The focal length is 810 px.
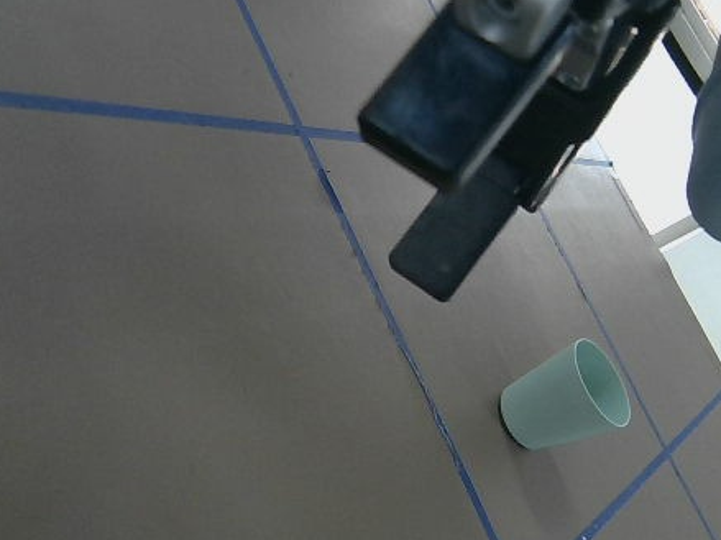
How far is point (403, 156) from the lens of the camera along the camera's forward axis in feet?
0.586

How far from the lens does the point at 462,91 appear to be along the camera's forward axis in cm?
17.6

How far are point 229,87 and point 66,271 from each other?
21.7 centimetres

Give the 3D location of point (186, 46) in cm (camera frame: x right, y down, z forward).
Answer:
(-12.0, -15.5, 57.4)

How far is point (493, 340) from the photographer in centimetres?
65.4

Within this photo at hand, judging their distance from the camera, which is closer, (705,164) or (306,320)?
(705,164)

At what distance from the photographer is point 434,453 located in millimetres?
535

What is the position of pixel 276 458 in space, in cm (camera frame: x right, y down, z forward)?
(-4.7, 10.5, 44.6)

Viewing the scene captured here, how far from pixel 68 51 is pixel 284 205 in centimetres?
16.2

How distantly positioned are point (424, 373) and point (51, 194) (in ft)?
0.897

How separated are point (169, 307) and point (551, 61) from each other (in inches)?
12.54

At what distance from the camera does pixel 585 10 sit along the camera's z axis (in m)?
0.173

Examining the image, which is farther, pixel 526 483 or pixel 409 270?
pixel 526 483

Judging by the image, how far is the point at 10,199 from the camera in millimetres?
418

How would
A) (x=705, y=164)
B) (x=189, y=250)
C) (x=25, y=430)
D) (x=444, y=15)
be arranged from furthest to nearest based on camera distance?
(x=189, y=250) → (x=25, y=430) → (x=705, y=164) → (x=444, y=15)

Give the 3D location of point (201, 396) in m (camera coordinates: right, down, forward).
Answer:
(-0.085, 0.068, 0.433)

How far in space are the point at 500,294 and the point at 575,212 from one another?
0.817 ft

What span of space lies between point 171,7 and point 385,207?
0.695 ft

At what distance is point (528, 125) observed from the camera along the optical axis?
9.45 inches

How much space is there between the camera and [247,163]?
0.556 metres

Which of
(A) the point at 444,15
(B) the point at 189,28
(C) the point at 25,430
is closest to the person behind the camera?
(A) the point at 444,15

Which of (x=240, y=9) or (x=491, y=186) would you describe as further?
(x=240, y=9)

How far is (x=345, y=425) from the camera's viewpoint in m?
0.493
